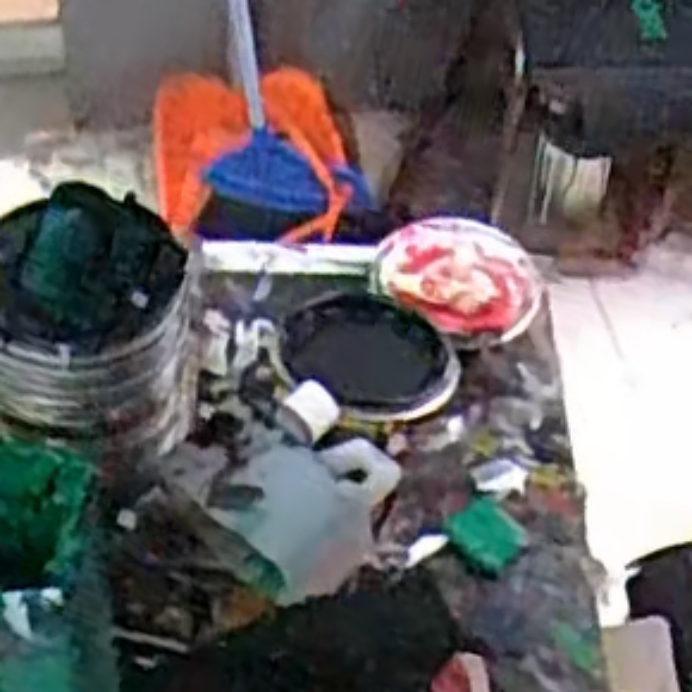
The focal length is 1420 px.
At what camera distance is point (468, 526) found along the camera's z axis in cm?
77.9

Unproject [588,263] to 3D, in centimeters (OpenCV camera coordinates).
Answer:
(38.6, -13.1, 224.1)

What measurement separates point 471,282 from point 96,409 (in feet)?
0.913

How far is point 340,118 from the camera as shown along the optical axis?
221.2cm

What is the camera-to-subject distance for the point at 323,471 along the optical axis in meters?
0.710

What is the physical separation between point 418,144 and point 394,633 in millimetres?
1568

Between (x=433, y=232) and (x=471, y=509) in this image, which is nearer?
(x=471, y=509)

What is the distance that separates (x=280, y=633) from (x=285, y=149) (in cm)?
150.2

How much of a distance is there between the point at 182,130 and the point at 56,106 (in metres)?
0.283

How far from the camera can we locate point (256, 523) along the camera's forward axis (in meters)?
0.701

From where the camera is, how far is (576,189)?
209.2cm

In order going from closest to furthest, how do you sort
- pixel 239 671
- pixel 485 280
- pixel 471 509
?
pixel 239 671 → pixel 471 509 → pixel 485 280

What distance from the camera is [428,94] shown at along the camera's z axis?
6.827 ft

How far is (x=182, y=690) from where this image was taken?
67.7 centimetres

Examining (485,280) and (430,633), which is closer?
(430,633)

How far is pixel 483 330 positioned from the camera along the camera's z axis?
85.8 cm

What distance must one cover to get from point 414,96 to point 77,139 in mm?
527

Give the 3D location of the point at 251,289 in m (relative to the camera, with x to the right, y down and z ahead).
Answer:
(-0.059, -0.036, 0.900)

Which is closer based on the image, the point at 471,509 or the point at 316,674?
the point at 316,674

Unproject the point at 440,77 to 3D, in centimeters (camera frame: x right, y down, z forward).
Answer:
(13.6, -38.8, 203.0)

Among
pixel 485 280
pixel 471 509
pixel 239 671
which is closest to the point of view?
pixel 239 671

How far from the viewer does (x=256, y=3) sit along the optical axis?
203.6 cm

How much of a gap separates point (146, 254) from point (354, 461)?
0.148 m
